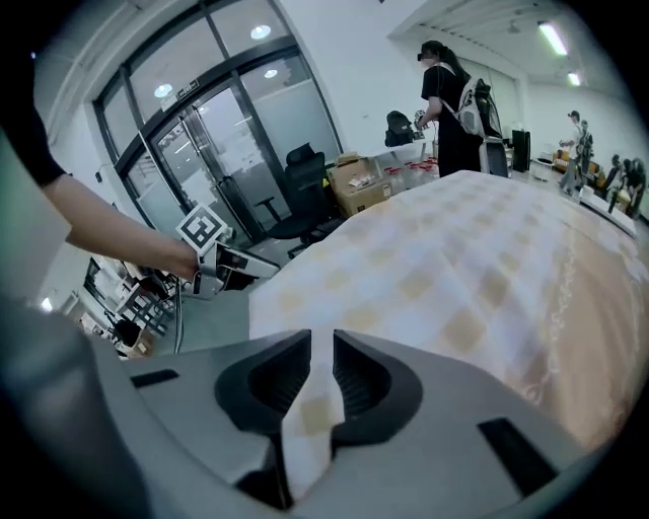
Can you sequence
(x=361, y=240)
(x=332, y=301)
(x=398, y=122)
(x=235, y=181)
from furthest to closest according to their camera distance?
(x=235, y=181) > (x=398, y=122) > (x=361, y=240) > (x=332, y=301)

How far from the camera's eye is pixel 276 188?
215.0 cm

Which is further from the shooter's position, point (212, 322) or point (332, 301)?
point (212, 322)

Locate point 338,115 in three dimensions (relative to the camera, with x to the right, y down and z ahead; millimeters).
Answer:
(202, -1749, 1498)

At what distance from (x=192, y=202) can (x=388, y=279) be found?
2967 millimetres

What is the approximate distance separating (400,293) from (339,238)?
13.6 centimetres

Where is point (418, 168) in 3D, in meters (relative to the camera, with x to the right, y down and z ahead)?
(1.058, -0.960, 1.389)

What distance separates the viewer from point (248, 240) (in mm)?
2508

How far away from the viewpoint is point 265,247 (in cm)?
234.4

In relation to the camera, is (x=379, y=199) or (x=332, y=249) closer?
(x=332, y=249)

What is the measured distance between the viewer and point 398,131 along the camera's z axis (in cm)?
127.1

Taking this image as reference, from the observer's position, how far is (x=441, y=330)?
0.12 meters

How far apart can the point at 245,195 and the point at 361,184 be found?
5.653ft

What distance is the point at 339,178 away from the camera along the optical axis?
1.65 m

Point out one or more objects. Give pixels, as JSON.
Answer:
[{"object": "cloth", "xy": [478, 274]}]

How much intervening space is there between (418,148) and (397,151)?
12.91 inches

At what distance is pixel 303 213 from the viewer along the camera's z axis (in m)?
1.55

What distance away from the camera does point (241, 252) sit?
0.24m
